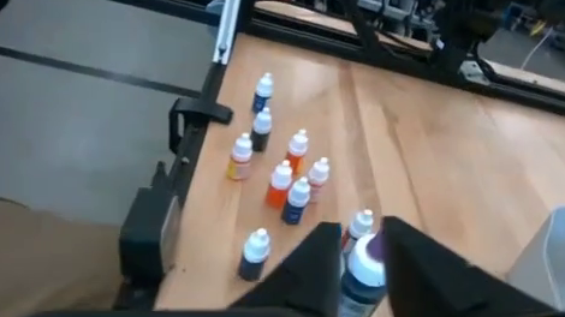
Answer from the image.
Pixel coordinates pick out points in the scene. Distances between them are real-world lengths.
> What is the direct line distance between the point at [120, 63] and the point at [339, 149]?
About 175.2 centimetres
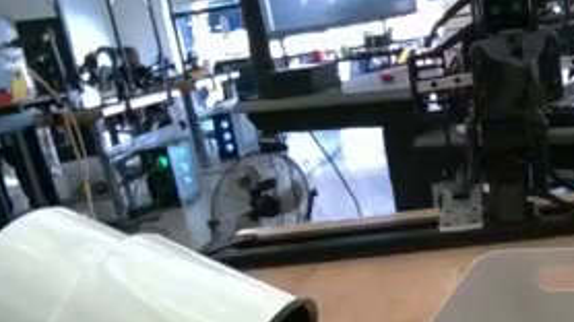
> What is the direct line distance between the point at [172, 13] and the point at [56, 192]?
About 138.8 centimetres
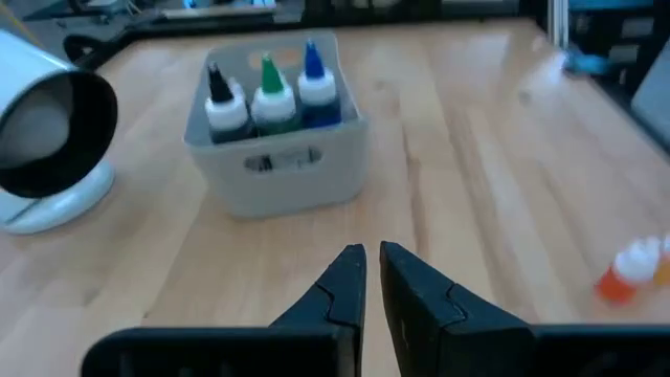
> What is the direct line distance between the point at [185, 308] and the point at [201, 152]?
About 10.8 centimetres
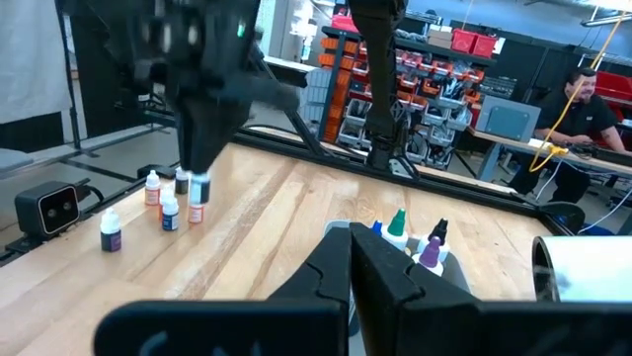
> What is the direct line distance between the point at [322, 229] and the point at [273, 223]?
About 7.4 centimetres
